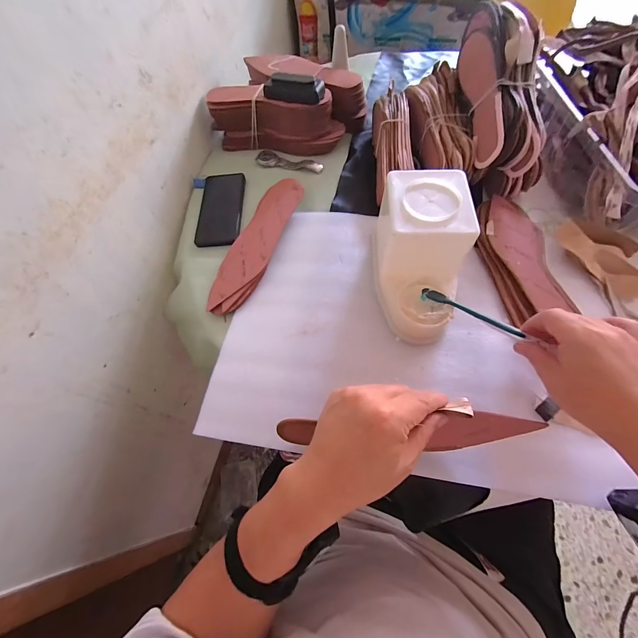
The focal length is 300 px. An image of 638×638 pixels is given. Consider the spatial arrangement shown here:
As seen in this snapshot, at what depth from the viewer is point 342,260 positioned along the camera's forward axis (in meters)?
0.466

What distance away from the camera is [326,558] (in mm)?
385

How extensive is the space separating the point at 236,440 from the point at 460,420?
0.817 ft

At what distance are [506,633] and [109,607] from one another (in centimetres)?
66.7

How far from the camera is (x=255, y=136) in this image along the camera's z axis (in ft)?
1.955

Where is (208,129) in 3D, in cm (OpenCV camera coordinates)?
(-22.2, -38.1, 60.5)

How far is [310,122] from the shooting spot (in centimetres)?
53.5

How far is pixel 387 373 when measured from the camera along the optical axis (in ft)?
1.247

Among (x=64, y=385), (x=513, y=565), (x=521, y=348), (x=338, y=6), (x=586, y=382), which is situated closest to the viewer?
(x=586, y=382)

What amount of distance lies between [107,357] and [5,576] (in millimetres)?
284

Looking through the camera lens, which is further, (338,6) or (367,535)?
(338,6)

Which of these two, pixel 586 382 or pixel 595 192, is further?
pixel 595 192

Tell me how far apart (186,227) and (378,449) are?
19.92 inches

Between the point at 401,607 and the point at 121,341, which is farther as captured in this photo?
the point at 121,341

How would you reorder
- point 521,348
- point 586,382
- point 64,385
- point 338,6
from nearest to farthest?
point 586,382
point 521,348
point 64,385
point 338,6

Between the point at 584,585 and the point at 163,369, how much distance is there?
1203 millimetres

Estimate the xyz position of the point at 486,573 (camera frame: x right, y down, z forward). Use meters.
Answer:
(0.238, 0.360, 0.430)

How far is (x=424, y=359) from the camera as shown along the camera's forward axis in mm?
384

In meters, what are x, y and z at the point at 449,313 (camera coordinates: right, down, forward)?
(0.157, -0.006, 0.364)

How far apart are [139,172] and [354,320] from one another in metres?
0.413

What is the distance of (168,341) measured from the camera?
599 mm

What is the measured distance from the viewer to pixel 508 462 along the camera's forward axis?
33.9cm

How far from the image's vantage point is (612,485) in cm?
30.9
